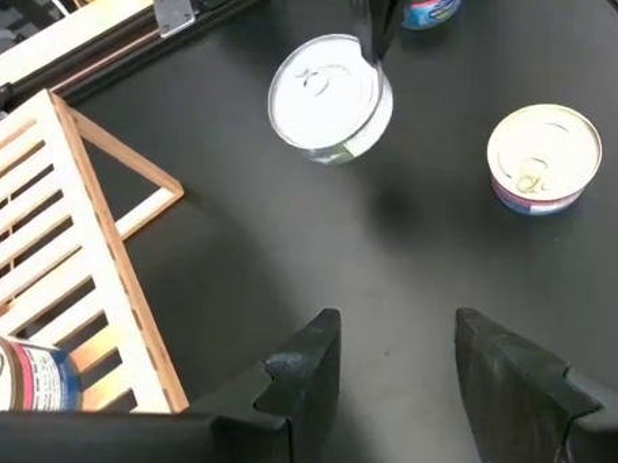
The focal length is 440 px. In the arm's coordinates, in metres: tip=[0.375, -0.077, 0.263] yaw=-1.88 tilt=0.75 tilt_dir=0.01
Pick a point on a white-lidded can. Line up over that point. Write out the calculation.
White-lidded can: at (328, 96)
Where the gripper would land: (471, 384)
Error right in the picture: about -0.071 m
Error up in the picture: about 0.182 m
Picture right, in the arm's axes = (cos(yaw), sin(yaw)) = (cos(-1.88), sin(-1.88)) = (-0.304, -0.953)
Picture up, in the arm's axes = (-sin(yaw), cos(yaw)) = (0.953, -0.304)
Move = error right * picture right + error up * picture up = -0.071 * (-0.304, -0.953) + 0.182 * (0.953, -0.304) = (0.195, 0.012) m
New position = tip + move = (0.375, -0.077) + (0.195, 0.012) = (0.570, -0.065) m
Length of the move = sqrt(0.195^2 + 0.012^2) = 0.195 m
Already lined up (within 0.02 m)? 0.195 >= 0.02, so no
